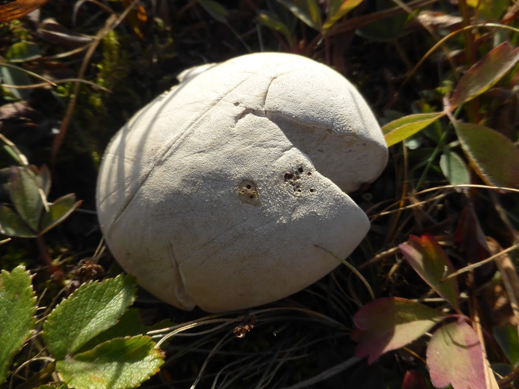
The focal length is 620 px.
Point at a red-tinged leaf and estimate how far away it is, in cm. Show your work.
Location: (390, 325)
Endpoints: (352, 339), (440, 311)
Size in the image = √((440 − 352)² + (339 − 311)²) = 92 px
Physical size ≈ 2.9 cm
Depth = focal length × physical size / size in the image = 620 × 2.9 / 92 = 19.5 cm
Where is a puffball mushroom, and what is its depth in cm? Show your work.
Location: (239, 181)
Endpoints: (115, 256), (366, 106)
Size in the image = √((366 − 115)² + (256 − 106)²) = 292 px
Physical size ≈ 8.8 cm
Depth = focal length × physical size / size in the image = 620 × 8.8 / 292 = 18.7 cm
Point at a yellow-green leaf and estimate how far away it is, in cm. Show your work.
Location: (408, 126)
Endpoints: (384, 136), (443, 112)
Size in the image = √((443 − 384)² + (136 − 112)²) = 64 px
Physical size ≈ 2.2 cm
Depth = focal length × physical size / size in the image = 620 × 2.2 / 64 = 21.3 cm
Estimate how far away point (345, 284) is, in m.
0.218
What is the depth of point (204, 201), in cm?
17.8
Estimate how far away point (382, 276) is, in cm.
21.8
